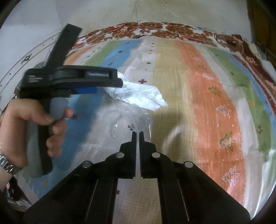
The estimated depth of the spot at pixel 137,168 from the camera is 13.4 cm.
By my estimate, the spot at pixel 69,133 is 18.4 cm from the camera.
Comparing how far the spot at pixel 162,32 and the bedspread @ 206,96 are from the camera, the farther is the spot at pixel 162,32.
